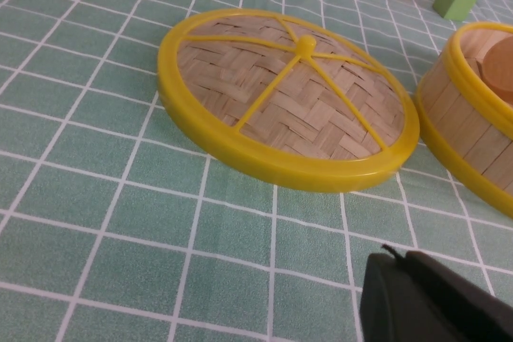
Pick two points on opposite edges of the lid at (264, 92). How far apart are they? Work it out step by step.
True size ≈ 20.7 cm
Edges: (160, 48), (409, 154)
Apparent size = √((409 - 160)² + (154 - 48)²) = 271 px
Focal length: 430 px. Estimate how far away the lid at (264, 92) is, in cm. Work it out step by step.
Depth = focal length · true size / apparent size = 430 · 20.7 / 271 = 32.8 cm
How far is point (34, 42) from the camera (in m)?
0.326
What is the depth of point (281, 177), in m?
0.283
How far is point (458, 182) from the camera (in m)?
0.342
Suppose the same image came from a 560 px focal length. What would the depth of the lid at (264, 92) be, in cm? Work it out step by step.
Depth = focal length · true size / apparent size = 560 · 20.7 / 271 = 42.8 cm
